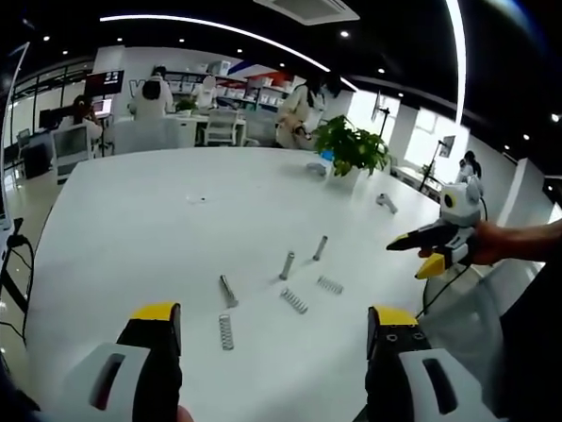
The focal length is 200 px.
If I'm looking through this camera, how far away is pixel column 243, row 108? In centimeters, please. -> 472.6
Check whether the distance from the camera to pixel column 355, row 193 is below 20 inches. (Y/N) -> N
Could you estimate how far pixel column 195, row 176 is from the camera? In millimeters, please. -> 674
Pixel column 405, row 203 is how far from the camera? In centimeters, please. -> 105.8
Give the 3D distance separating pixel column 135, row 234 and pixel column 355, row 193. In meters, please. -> 0.901
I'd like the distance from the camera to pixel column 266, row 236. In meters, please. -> 0.455
